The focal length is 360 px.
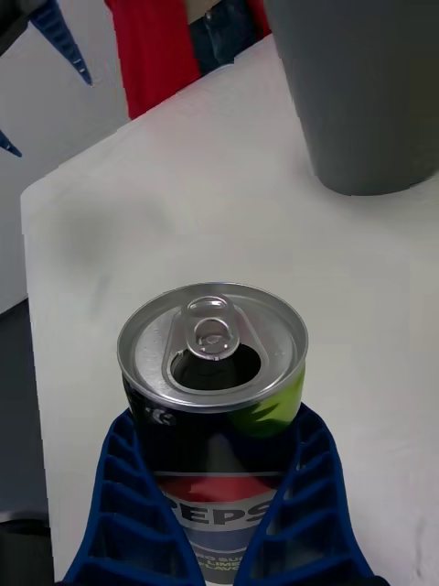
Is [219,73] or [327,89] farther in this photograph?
[219,73]

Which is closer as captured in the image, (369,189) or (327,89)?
(327,89)

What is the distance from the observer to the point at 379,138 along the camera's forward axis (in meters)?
0.349

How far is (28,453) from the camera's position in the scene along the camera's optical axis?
1.321 meters

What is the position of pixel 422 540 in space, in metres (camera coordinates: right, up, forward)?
(0.126, -0.149, 0.217)

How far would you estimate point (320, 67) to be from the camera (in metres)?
0.320

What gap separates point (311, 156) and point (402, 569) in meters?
0.417

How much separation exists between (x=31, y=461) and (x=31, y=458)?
1.5cm

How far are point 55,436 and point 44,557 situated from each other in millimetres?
194

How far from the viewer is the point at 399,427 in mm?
259

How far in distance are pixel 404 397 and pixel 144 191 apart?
0.511 m

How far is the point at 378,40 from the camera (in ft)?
0.909

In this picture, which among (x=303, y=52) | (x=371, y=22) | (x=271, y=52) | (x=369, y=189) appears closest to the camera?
(x=371, y=22)

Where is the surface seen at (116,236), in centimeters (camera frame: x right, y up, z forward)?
(-15.3, 9.2, 55.7)

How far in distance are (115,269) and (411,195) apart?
0.379 meters

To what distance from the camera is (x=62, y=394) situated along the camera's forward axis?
14.93 inches

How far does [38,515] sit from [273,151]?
611 millimetres

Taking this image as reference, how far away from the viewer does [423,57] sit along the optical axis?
284 mm

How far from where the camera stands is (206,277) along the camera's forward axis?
1.407ft

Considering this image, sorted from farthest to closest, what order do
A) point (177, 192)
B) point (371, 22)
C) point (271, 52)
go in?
point (271, 52) > point (177, 192) > point (371, 22)

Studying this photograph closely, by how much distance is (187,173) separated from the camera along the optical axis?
0.607 m

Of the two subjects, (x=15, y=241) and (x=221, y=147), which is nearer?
(x=221, y=147)

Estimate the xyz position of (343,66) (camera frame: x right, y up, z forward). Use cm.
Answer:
(10.9, 19.6, 30.4)
